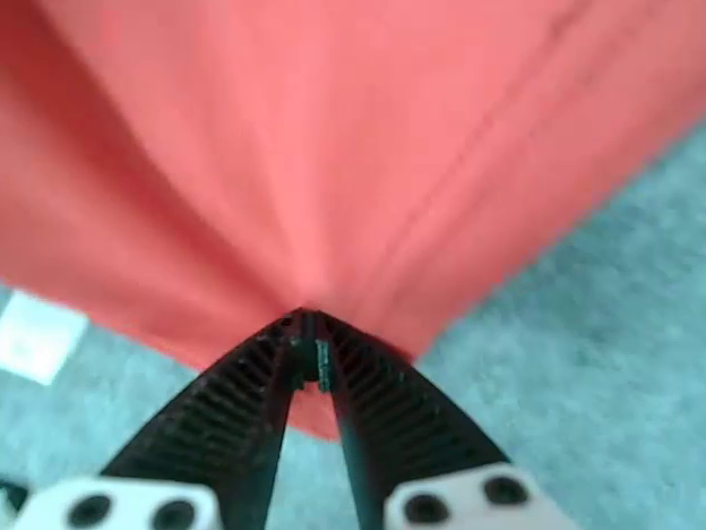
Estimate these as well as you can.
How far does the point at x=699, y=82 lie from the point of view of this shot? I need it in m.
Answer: 0.102 meters.
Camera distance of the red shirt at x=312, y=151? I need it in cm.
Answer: 12.0 centimeters.
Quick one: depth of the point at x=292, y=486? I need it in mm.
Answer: 178 millimeters.
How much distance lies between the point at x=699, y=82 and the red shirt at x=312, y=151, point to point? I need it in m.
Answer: 0.081 meters.
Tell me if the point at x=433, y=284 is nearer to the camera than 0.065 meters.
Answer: No.
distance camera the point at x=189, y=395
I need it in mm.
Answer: 99 millimeters.
